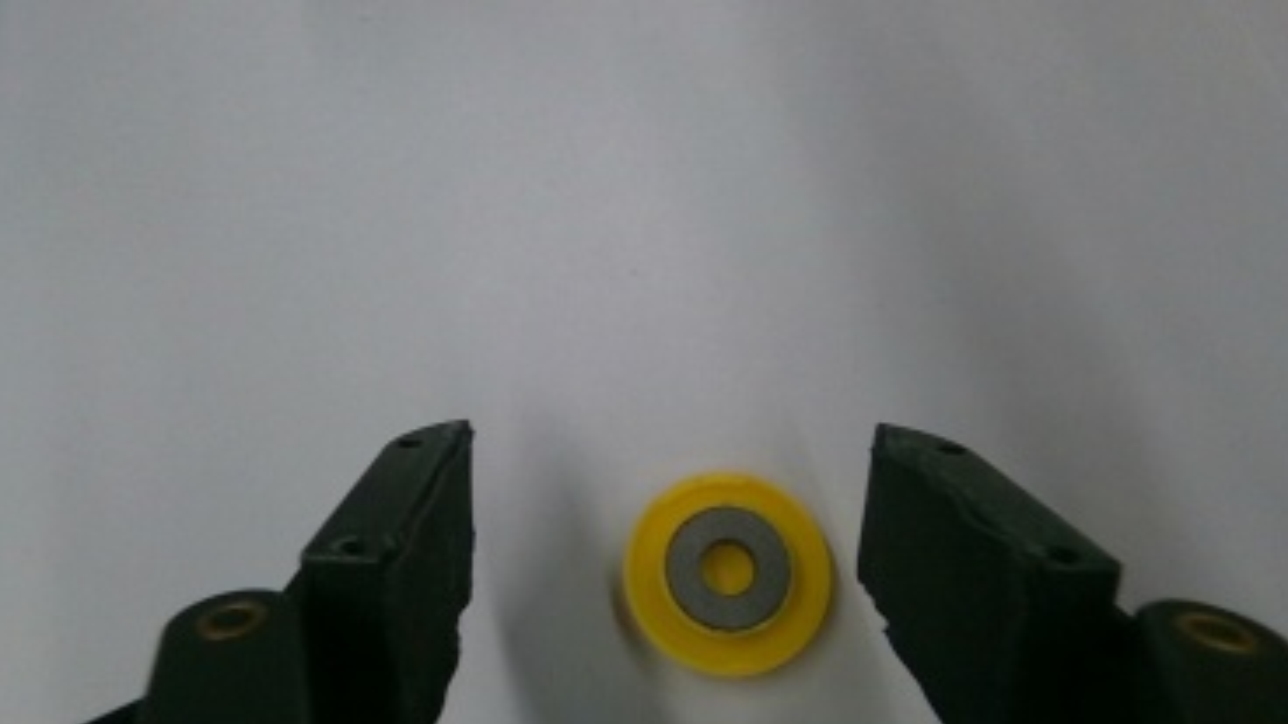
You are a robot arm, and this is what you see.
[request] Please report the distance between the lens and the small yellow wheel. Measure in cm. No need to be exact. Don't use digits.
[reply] eleven centimetres
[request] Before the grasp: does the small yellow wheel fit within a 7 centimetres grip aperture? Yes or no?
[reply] yes
